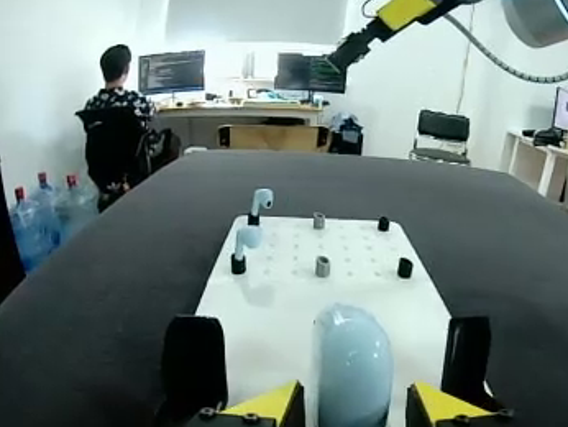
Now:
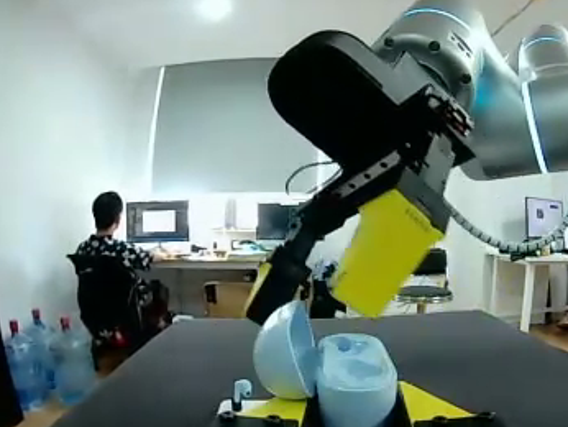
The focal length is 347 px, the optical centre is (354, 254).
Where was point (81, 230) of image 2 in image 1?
[90, 88]
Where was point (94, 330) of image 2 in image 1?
[101, 185]
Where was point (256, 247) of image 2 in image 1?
[274, 95]
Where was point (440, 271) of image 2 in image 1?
[460, 139]
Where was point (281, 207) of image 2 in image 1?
[303, 58]
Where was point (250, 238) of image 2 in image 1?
[268, 87]
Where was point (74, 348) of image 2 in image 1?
[80, 205]
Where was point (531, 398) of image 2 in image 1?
[562, 260]
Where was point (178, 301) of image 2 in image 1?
[189, 146]
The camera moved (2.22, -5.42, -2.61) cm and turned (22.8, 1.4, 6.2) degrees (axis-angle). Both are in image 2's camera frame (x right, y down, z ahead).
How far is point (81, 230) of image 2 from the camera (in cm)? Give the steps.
Same point in image 1: (90, 88)
Lens distortion: too large to triangulate
Depth by eye ~ 204.0 cm
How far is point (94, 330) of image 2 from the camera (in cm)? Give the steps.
Same point in image 1: (101, 185)
Lens distortion: too large to triangulate
Depth by eye ~ 164.7 cm
